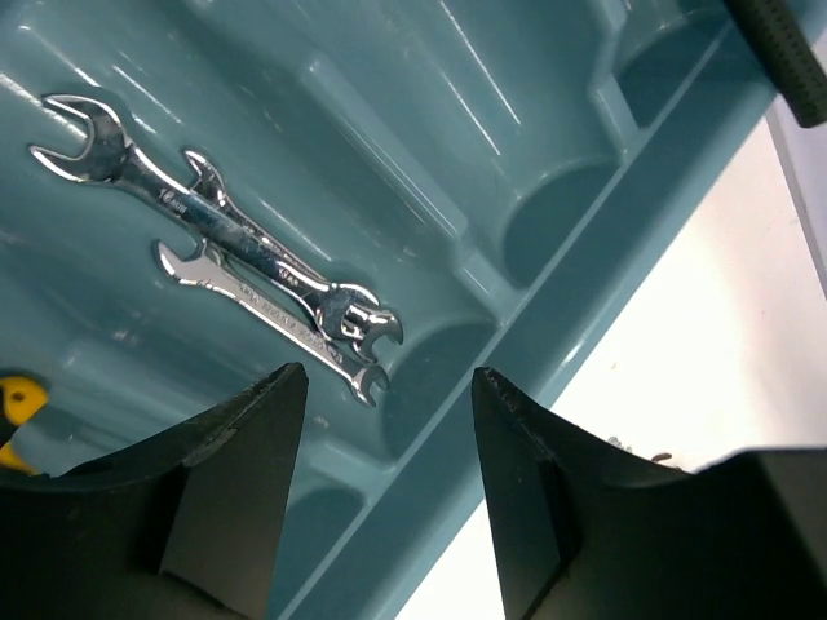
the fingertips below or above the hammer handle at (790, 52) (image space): Below.
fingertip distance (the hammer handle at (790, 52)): 27 cm.
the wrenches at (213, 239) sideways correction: Left: 8 cm.
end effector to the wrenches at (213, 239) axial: 9 cm.
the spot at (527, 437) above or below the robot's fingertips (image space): Below.
